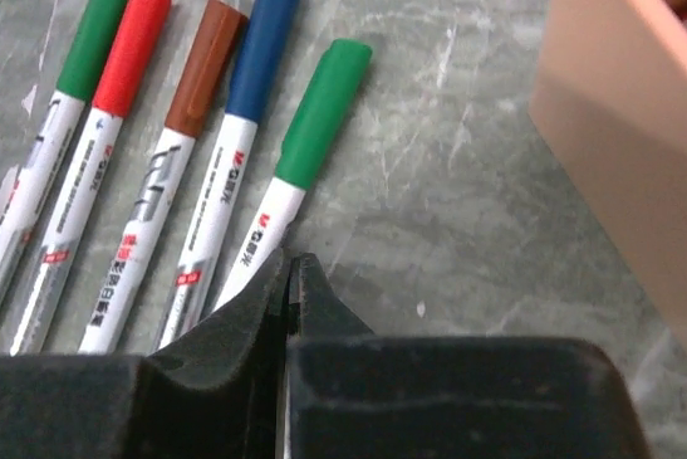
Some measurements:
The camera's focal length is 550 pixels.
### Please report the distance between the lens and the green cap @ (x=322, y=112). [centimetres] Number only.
14.8

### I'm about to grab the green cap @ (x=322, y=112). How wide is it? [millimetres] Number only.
12

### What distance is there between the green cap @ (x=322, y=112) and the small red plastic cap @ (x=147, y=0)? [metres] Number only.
0.068

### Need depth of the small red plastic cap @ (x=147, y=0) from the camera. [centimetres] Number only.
16.7

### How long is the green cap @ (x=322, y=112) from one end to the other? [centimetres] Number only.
4.2

